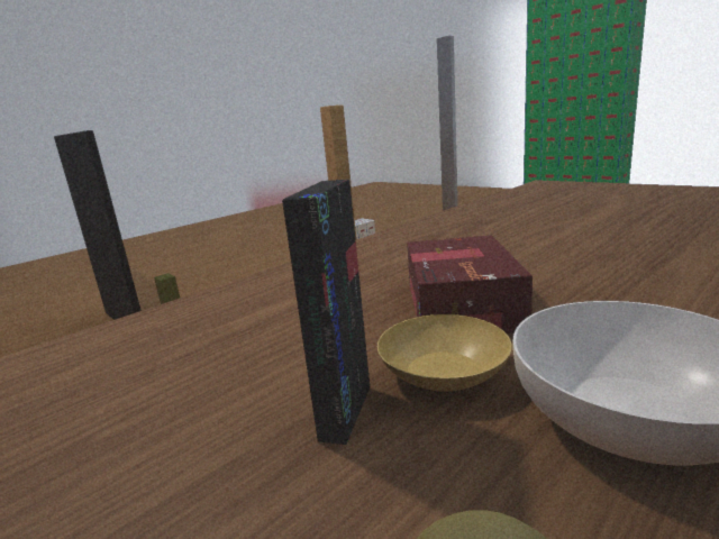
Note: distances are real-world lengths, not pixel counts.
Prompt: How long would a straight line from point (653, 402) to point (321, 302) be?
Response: 22.8 cm

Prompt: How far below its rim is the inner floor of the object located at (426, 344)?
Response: 2.5 cm

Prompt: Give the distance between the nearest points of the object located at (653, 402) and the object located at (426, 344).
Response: 1.0 cm

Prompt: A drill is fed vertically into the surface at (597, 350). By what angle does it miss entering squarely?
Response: 44°

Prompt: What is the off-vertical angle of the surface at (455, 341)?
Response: 51°

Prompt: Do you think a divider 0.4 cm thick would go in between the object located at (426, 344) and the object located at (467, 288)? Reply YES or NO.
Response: YES

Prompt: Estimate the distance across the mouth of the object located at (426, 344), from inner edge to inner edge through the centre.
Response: 10.1 cm

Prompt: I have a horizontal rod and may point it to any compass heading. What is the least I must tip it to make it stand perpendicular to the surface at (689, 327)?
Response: 7°

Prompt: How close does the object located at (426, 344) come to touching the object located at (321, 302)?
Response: 1.0 cm

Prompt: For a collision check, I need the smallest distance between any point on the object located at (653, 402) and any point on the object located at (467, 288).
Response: 5.7 cm

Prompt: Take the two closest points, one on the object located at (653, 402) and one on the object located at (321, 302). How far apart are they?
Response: 10.4 cm

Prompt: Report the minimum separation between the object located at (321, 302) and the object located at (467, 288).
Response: 8.7 cm

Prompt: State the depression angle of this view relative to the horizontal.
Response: 18°

